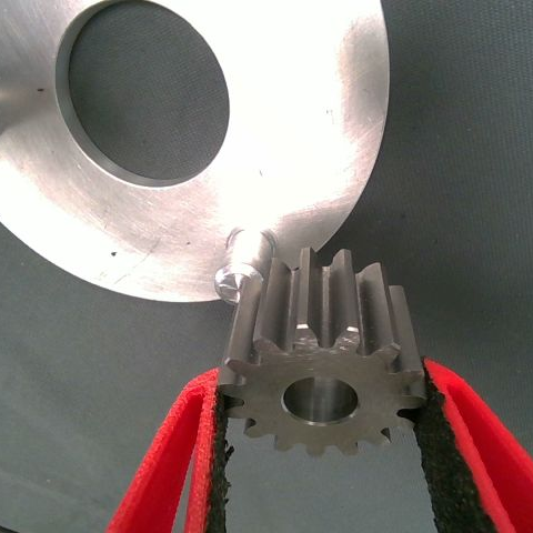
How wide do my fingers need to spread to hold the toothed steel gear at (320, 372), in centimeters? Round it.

4 cm.

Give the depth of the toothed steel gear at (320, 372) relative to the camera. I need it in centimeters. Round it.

8 cm.

